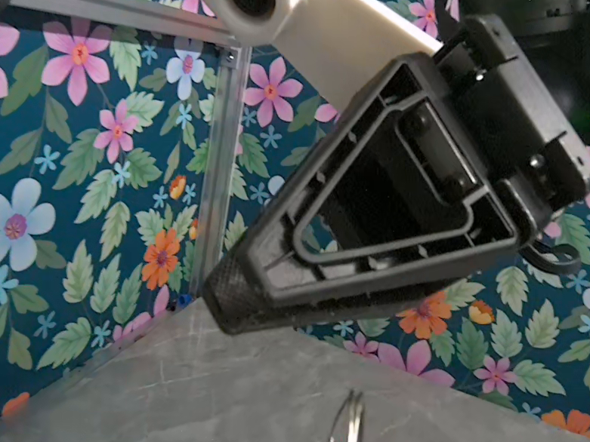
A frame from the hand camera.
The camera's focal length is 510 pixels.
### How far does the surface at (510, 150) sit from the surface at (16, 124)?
Best guess: 0.488m.

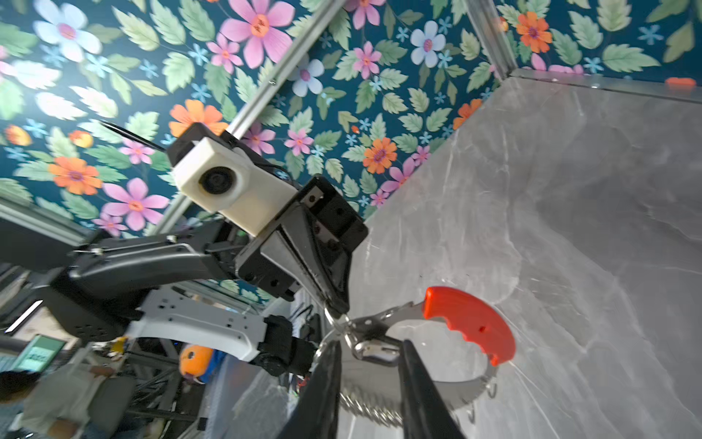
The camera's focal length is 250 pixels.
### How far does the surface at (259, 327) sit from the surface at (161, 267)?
Best guess: 0.233m.

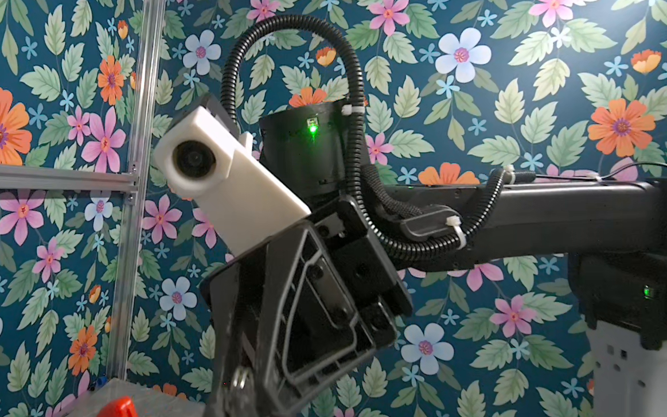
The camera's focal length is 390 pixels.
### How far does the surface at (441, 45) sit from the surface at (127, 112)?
Best guess: 0.625m.

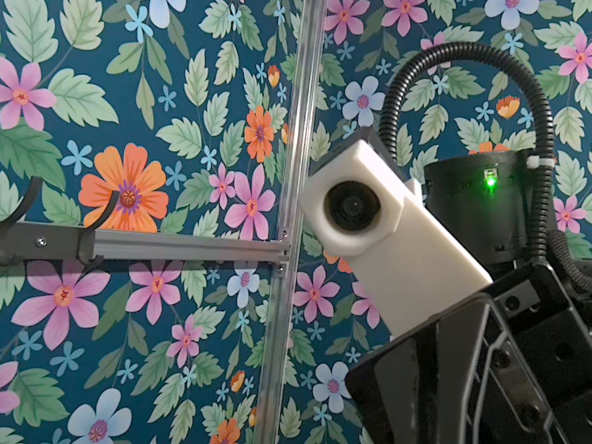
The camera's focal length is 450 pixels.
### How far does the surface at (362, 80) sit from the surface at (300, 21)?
Best guess: 0.159m.

